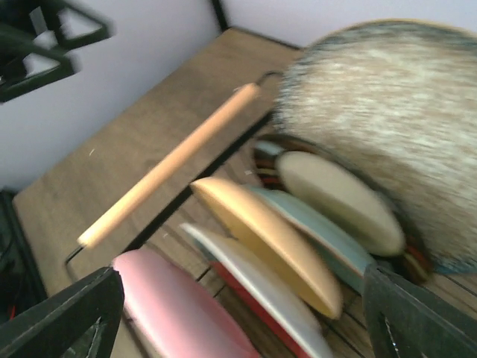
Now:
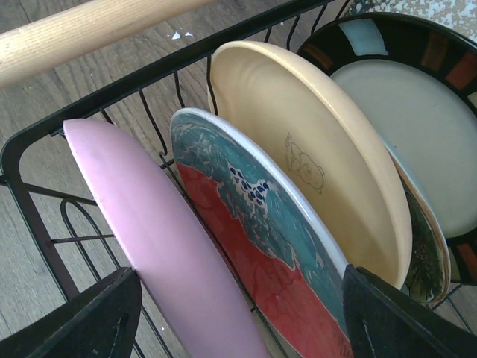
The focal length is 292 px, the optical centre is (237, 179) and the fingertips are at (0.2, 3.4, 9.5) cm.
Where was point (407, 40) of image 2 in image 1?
[286, 141]
